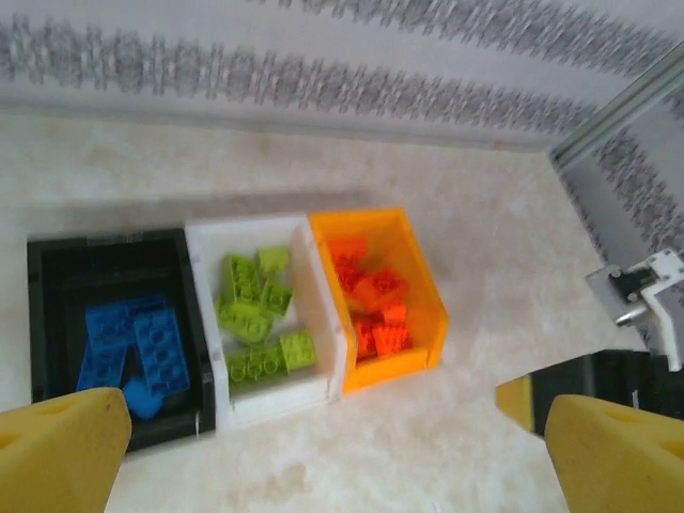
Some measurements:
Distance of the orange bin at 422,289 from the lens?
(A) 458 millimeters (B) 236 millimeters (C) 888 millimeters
(A) 458 millimeters
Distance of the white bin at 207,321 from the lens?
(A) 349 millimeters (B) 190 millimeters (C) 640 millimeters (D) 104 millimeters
(A) 349 millimeters
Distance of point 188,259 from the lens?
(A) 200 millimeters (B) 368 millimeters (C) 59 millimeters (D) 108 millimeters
(B) 368 millimeters
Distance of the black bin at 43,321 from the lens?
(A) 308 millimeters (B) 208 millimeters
(A) 308 millimeters
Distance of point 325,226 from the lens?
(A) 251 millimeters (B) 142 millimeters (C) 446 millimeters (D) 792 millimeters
(C) 446 millimeters
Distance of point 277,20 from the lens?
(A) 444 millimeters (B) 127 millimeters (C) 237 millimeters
(A) 444 millimeters
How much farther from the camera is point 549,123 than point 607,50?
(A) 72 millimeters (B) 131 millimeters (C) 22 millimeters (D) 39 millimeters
(B) 131 millimeters
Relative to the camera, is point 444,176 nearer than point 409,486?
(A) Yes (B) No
(B) No
